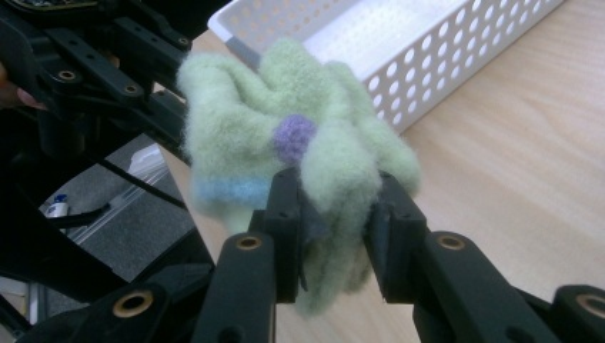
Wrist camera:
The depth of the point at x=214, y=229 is 10.5 inches.
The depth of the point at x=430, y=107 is 9.7 inches.
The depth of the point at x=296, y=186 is 3.4 inches.
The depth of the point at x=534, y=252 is 6.9 inches.
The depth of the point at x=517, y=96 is 9.1 inches.
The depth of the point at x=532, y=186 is 7.6 inches.
